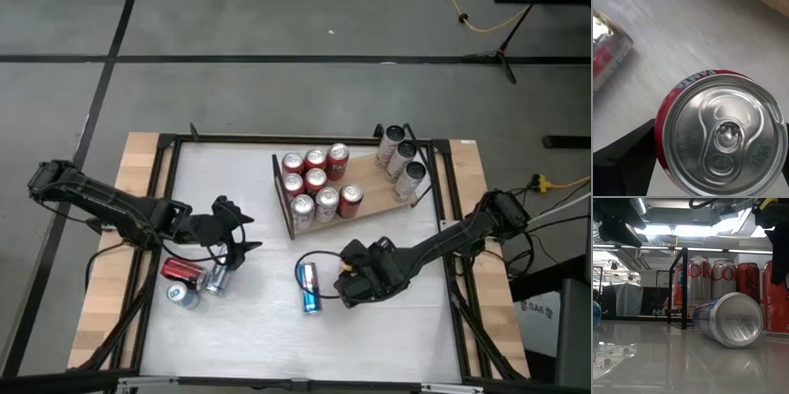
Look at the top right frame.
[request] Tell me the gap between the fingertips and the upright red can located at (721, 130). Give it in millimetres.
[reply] 31
